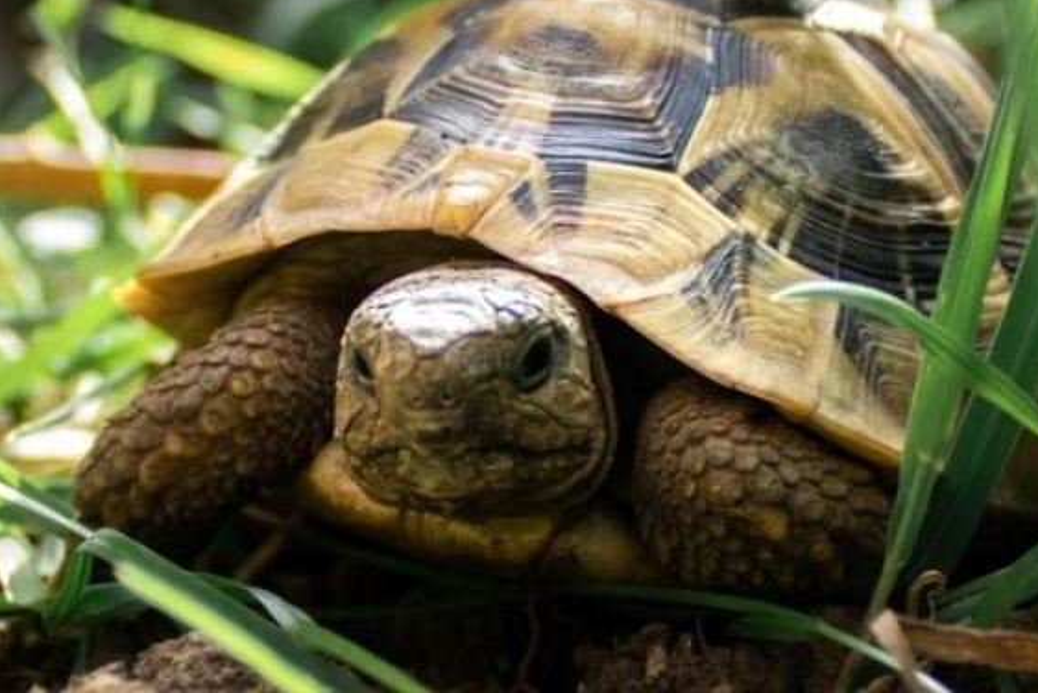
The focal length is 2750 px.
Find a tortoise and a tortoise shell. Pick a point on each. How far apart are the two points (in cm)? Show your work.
Tortoise: pixel (579, 281), depth ≈ 37.3 cm
Tortoise shell: pixel (643, 163), depth ≈ 38.9 cm
Gap in the image plane ≈ 1.9 cm
Depth gap = 38.9 - 37.3 = 1.6 cm
Total distance = sqrt(gap in the image plane^2 + depth gap^2) = sqrt(1.9^2 + 1.6^2) = 2.5 cm
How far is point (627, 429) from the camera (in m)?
0.39
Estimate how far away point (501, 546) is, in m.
0.38
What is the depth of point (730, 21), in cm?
41.5
